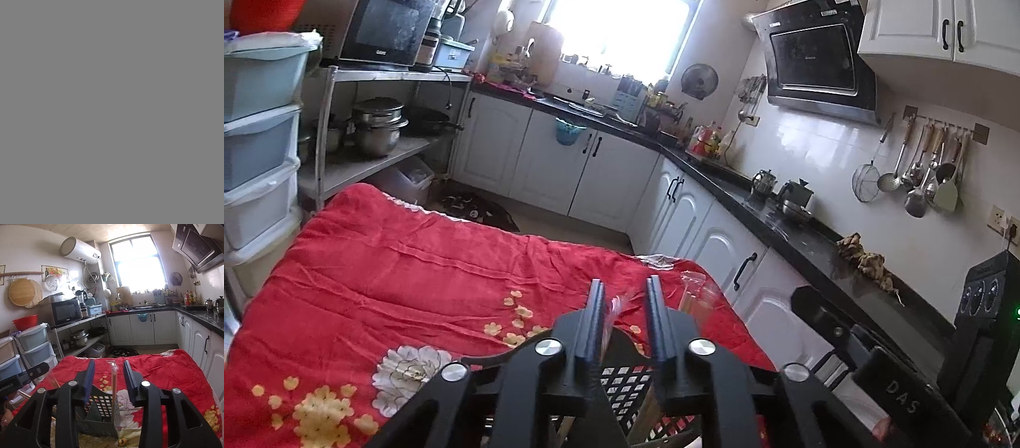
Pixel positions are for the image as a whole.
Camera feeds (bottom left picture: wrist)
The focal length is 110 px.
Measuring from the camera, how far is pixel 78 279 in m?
1.78

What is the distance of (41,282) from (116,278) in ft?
5.44

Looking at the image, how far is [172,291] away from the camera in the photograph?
1777 millimetres

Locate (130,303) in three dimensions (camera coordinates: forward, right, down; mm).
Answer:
(2215, 395, -716)

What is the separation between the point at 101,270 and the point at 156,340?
187.2 centimetres

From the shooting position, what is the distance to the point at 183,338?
115.0cm

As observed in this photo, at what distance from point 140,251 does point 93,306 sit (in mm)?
1822

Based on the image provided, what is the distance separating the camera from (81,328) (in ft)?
6.11

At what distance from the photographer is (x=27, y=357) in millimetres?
708

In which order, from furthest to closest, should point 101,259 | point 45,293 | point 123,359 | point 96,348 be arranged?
1. point 101,259
2. point 96,348
3. point 45,293
4. point 123,359

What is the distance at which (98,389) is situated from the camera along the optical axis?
0.22 m

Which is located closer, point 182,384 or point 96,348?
point 182,384

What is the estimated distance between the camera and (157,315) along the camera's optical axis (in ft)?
5.27

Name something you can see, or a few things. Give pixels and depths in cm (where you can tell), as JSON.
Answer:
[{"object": "red floral cloth", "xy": [170, 372], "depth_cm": 37.7}, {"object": "black perforated utensil holder", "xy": [103, 410], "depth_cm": 23.4}, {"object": "microwave", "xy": [66, 312], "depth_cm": 108.7}, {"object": "window", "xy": [137, 262]}, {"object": "black counter", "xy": [213, 320]}]

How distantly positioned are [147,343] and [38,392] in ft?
6.34

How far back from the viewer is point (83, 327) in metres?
1.92

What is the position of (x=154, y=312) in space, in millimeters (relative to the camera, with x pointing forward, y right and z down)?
(1614, 696, -390)

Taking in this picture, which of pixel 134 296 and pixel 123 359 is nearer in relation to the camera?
pixel 123 359
